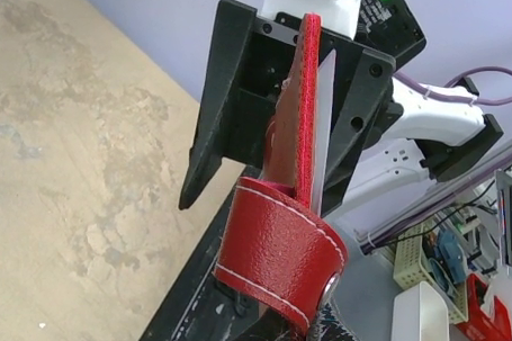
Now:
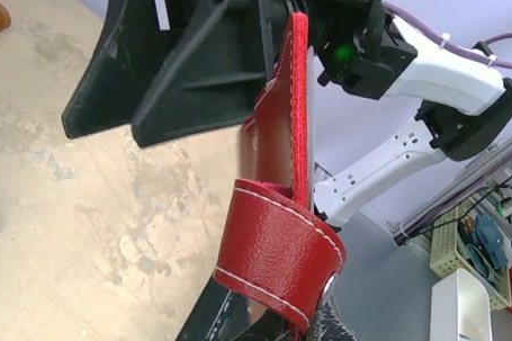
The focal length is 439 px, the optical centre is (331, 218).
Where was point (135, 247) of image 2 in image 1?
[103, 237]
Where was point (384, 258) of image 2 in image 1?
[350, 266]
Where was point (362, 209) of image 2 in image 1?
[337, 217]
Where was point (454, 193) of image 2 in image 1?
[423, 207]
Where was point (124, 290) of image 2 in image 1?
[89, 282]
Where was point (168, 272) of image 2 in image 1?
[136, 266]
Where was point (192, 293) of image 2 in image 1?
[160, 289]
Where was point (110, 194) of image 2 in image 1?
[79, 178]
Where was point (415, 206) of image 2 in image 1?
[384, 217]
